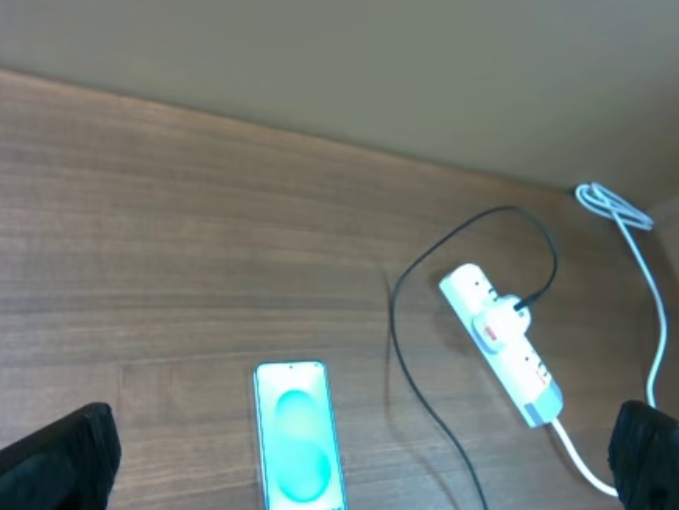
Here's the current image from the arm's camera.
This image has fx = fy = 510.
Query: Locate a socket with one point. Write "null" for anything that's not in the picture.
Result: (x=500, y=343)
Query: How far from the camera would you say the phone is? Roughly is fine. Write numbers in words. Write "null" for anything that's not in the picture.
Result: Forty-four centimetres
Query: Which of the surface at (x=7, y=378) or the surface at (x=633, y=161) is the shorter distance from the camera?
Result: The surface at (x=7, y=378)
Query: Find the distance between the surface at (x=256, y=474) and the surface at (x=608, y=7). Roughly is fine. Write numbers in words.
Result: Fifty-eight centimetres
